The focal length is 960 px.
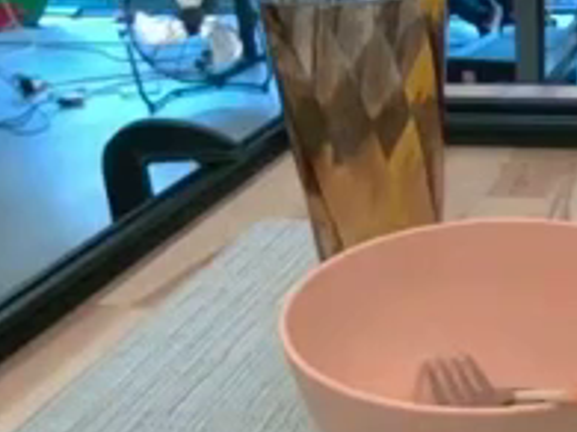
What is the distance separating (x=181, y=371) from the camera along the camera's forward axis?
1.536ft

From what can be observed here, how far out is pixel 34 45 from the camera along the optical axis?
17.403ft

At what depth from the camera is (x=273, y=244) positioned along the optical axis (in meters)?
0.604

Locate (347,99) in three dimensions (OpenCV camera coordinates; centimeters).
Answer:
(2.9, -5.4, 45.8)

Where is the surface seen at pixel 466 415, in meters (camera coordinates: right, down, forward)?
(0.049, 0.056, 0.262)

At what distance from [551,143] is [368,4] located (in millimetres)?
323

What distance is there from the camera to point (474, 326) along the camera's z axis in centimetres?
38.6

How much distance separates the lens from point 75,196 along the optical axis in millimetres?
3473

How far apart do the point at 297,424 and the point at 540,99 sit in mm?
465

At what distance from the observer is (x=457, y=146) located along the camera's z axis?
0.752m

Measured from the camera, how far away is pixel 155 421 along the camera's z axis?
16.94 inches

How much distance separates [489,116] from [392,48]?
32.0 cm

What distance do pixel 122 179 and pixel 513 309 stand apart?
0.411m

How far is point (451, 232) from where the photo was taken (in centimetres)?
39.3

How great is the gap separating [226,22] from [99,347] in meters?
4.210

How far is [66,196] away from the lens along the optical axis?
348.2 cm

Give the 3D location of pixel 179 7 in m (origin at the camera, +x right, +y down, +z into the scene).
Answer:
(-0.445, -0.902, 4.559)
